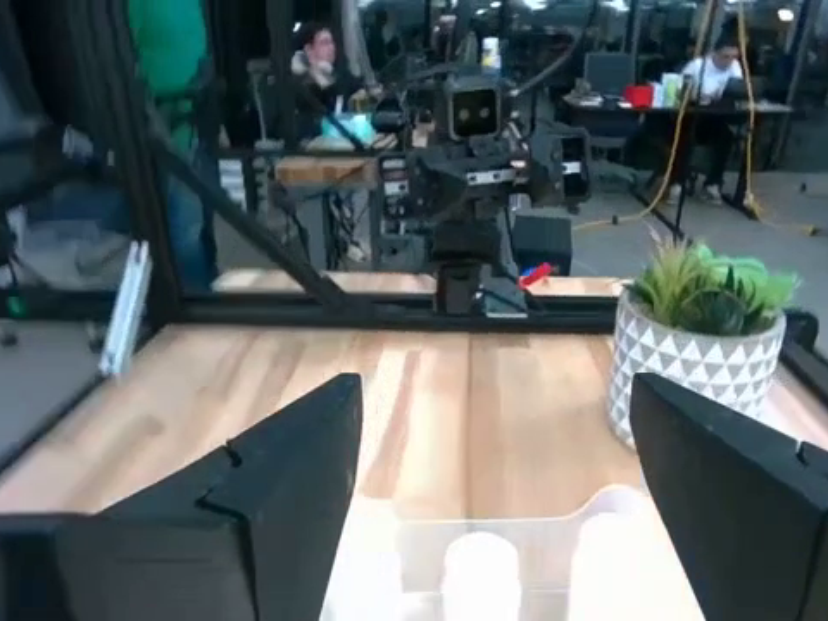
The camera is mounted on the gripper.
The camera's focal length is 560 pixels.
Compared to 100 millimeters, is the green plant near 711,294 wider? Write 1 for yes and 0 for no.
0

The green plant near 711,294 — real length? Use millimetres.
107 millimeters

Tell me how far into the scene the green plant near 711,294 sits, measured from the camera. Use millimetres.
424 millimeters

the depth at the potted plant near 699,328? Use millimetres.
434 millimeters

